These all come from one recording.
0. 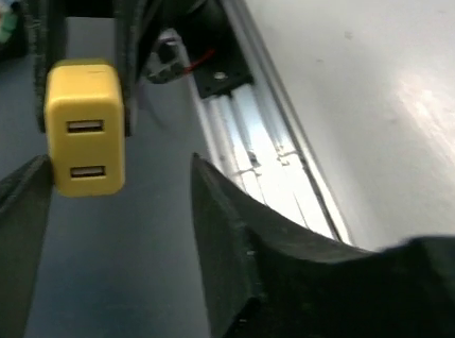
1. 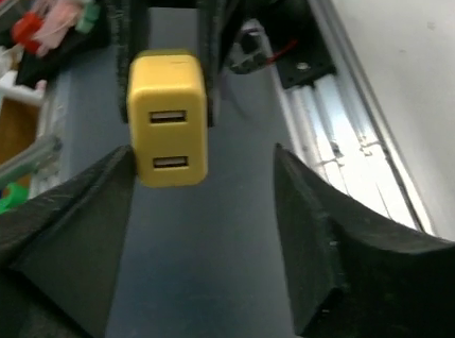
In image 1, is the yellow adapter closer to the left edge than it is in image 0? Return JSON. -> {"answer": "no"}
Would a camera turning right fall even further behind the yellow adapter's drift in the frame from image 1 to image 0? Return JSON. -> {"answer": "yes"}
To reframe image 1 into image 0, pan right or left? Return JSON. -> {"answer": "right"}
